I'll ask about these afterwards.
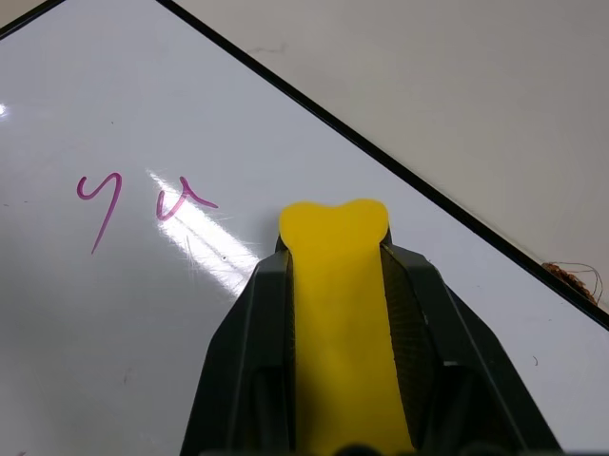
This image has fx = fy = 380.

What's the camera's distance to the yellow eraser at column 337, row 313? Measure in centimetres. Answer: 9.4 cm
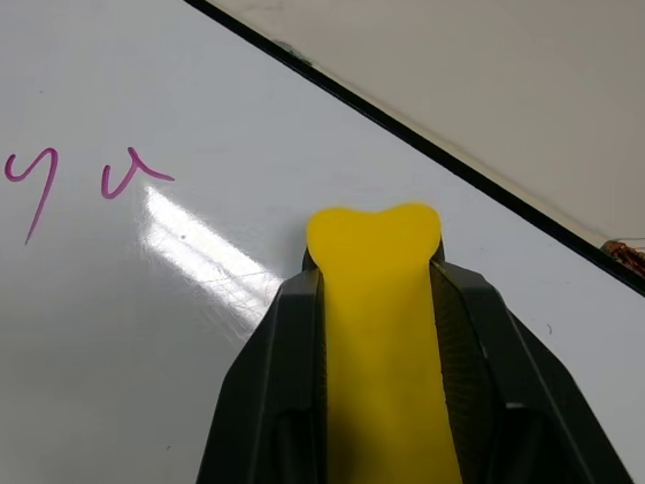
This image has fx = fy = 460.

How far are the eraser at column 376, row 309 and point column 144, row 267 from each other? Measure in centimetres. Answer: 6.9 cm
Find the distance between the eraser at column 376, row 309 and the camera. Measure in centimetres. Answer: 9.7 cm
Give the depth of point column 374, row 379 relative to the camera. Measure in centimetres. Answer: 9.2 cm
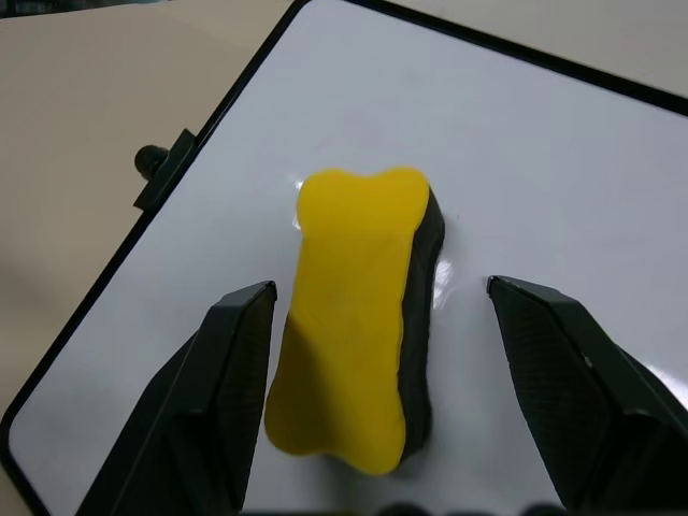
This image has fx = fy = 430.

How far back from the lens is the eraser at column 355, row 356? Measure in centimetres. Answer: 9.6 cm
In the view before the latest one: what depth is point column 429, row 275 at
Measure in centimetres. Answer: 10.0 cm
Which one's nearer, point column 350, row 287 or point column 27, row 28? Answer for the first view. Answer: point column 350, row 287
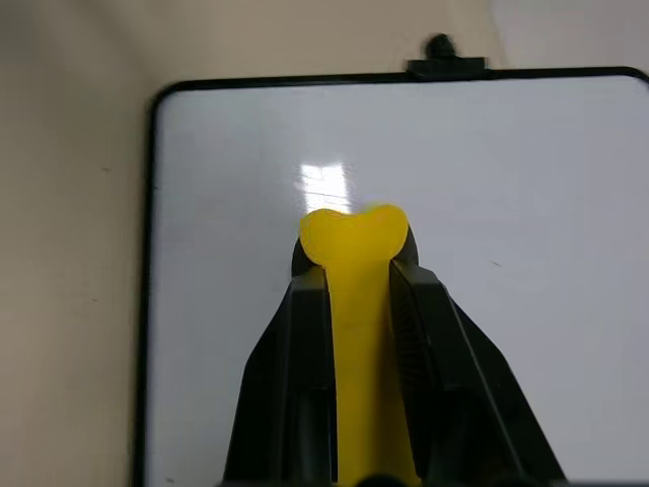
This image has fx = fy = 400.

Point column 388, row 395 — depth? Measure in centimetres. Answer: 8.8 cm
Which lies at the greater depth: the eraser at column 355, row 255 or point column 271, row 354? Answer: the eraser at column 355, row 255
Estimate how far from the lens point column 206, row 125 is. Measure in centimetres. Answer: 13.4 cm
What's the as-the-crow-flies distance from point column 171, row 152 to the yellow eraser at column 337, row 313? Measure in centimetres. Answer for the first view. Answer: 9.2 cm
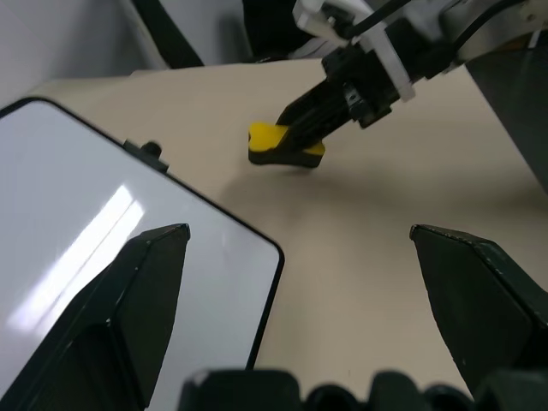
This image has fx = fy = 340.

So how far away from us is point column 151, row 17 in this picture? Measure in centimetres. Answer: 71.7 cm
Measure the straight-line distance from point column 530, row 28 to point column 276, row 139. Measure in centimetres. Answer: 19.2 cm
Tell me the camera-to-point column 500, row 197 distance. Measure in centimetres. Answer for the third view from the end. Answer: 12.1 cm
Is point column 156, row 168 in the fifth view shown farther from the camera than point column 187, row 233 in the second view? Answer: yes
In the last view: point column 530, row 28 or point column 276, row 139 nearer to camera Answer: point column 530, row 28
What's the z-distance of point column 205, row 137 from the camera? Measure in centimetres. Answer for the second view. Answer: 14.3 cm
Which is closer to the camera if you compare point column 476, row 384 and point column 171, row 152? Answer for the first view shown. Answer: point column 476, row 384
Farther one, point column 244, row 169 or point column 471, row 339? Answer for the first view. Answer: point column 244, row 169
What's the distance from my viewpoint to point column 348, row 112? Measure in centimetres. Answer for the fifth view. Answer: 26.2 cm
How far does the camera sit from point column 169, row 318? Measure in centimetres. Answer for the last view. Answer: 8.6 cm
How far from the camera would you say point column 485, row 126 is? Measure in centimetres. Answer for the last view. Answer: 33.1 cm
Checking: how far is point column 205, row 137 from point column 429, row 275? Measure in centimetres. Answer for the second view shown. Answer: 8.4 cm
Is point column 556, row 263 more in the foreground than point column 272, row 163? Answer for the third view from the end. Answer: yes
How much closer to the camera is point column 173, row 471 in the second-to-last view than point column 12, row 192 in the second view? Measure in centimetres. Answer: 3.2 cm
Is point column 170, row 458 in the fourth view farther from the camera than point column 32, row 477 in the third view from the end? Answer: no
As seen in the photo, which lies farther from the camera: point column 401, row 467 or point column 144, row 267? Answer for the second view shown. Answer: point column 144, row 267
